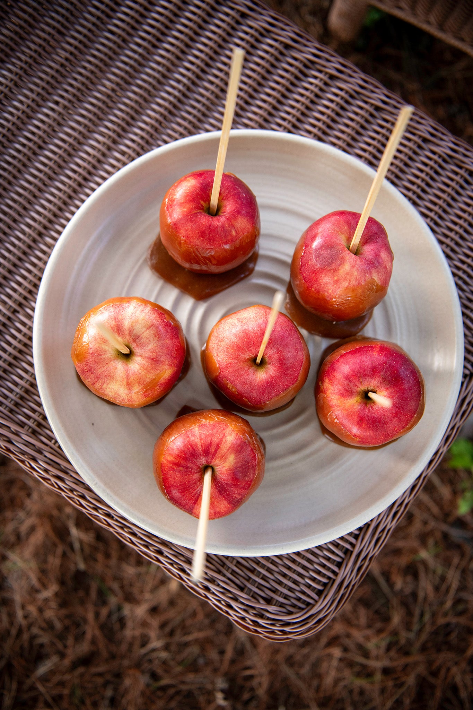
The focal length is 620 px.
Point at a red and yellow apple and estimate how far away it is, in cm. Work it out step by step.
Pixel: (142, 357)
Edge pixels: (72, 347), (184, 354)
Size in the image = sqrt((184 - 72)^2 + (354 - 347)^2) = 112 px
True size: about 7.0 cm
Depth = focal length * true size / size in the image = 620 * 7.0 / 112 = 38.8 cm
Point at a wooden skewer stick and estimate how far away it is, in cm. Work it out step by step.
Pixel: (226, 124)
Edge pixels: (212, 214), (239, 49)
Size in the image = sqrt((239 - 212)^2 + (214 - 49)^2) = 167 px
True size: about 8.9 cm
Depth = focal length * true size / size in the image = 620 * 8.9 / 167 = 33.0 cm
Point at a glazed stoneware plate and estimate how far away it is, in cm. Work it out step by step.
Pixel: (292, 436)
Edge pixels: (79, 209), (409, 482)
Size in the image = sqrt((409 - 79)^2 + (482 - 209)^2) = 428 px
True size: about 29.9 cm
Depth = focal length * true size / size in the image = 620 * 29.9 / 428 = 43.3 cm
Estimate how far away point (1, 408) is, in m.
0.438
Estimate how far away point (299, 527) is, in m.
0.418
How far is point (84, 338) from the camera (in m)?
0.387
